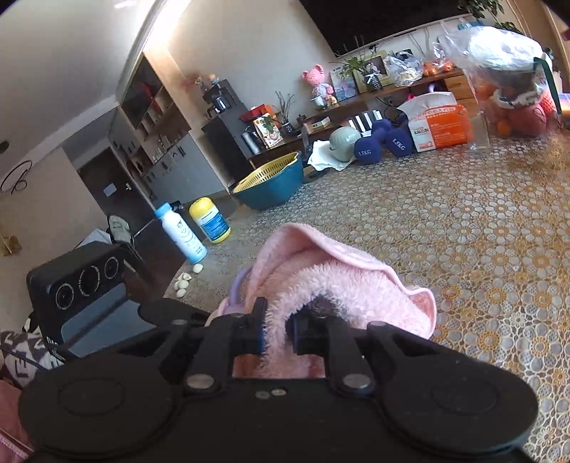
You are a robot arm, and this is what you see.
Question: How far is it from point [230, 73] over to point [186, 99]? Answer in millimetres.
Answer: Best guess: 752 millimetres.

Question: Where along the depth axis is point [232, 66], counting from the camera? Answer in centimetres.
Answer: That's 225.6 centimetres.

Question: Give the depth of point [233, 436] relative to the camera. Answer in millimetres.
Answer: It's roughly 39 millimetres from the lens.

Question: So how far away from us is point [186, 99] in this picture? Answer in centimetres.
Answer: About 275.2 centimetres from the camera.

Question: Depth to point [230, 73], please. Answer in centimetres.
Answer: It's about 233.1 centimetres away.

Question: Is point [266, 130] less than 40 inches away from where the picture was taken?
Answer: no

